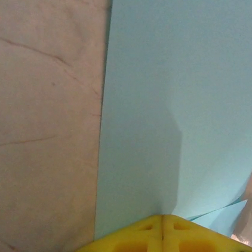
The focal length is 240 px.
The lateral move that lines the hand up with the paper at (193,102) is 0.011 m to the right.
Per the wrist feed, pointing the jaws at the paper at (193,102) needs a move up.
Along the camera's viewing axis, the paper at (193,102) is 0.084 m out.
